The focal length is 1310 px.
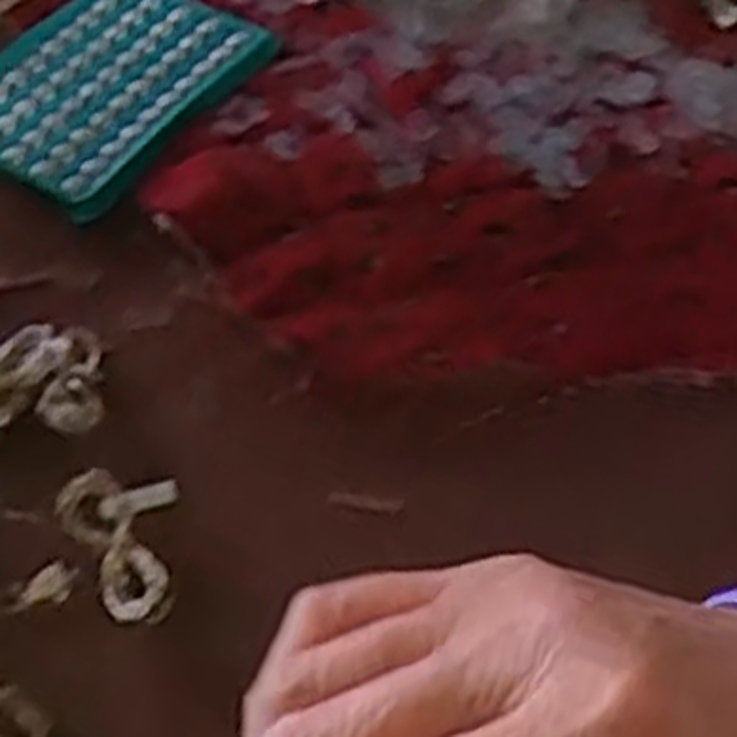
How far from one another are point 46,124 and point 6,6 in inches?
3.17

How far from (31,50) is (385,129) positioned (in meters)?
0.157

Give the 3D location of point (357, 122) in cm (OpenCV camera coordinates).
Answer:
(-0.5, -9.9, 52.2)

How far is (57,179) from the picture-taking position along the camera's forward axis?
0.498 meters

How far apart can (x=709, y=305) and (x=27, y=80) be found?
0.288m

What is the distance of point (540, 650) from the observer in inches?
9.37

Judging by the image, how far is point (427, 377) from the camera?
0.447 metres

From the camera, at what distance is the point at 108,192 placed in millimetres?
485

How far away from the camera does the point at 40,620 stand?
383 millimetres

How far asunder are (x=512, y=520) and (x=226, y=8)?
26.9 centimetres

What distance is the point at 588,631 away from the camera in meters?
0.241

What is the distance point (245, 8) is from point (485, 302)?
0.200m

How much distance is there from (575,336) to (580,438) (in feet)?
0.115

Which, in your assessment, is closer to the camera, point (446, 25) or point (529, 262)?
point (529, 262)

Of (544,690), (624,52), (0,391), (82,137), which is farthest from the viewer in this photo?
(624,52)

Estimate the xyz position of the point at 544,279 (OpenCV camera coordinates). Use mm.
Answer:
(63, -32, 470)

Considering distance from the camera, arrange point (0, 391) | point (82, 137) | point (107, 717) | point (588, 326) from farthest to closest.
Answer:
point (82, 137)
point (588, 326)
point (0, 391)
point (107, 717)

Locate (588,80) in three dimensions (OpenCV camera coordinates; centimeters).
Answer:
(9.2, -12.1, 54.8)

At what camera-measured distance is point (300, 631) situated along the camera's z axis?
10.78 inches

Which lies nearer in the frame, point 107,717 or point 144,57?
point 107,717

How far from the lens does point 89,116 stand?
51.7 centimetres

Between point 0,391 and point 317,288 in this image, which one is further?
point 317,288

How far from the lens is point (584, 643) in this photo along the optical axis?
0.779 ft
